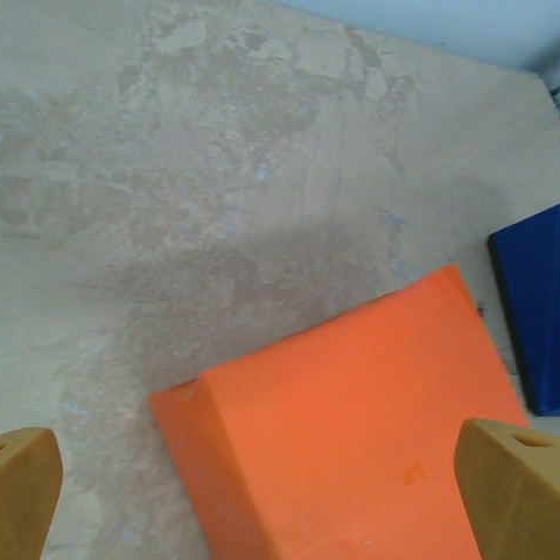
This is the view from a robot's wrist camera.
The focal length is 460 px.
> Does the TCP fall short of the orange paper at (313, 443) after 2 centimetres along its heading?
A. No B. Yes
B
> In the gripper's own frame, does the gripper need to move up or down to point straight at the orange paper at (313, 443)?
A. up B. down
B
